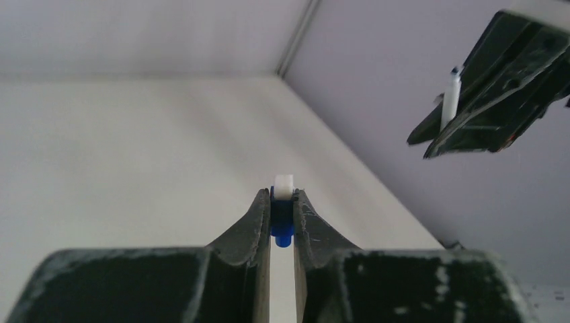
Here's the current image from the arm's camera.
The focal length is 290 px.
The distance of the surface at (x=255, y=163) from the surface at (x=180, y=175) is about sixteen centimetres.
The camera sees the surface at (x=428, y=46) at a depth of sixty-seven centimetres.
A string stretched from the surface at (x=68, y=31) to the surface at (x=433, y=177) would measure eighty-four centimetres.
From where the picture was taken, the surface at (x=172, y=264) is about three centimetres away.
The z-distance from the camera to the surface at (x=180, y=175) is fifty centimetres.
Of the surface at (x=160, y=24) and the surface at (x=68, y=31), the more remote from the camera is the surface at (x=160, y=24).
